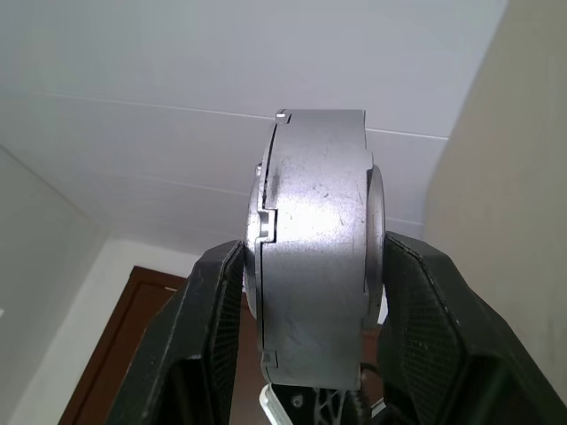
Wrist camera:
- depth excess of the spot at (358, 138) over the spot at (198, 314): 0.038 meters.
- estimated depth of the round grey motor housing seen at (314, 258): 0.092 meters.
- dist the spot at (300, 383) to the round grey motor housing seen at (314, 258): 0.042 meters.
- measured depth of the spot at (256, 286): 0.094 meters.
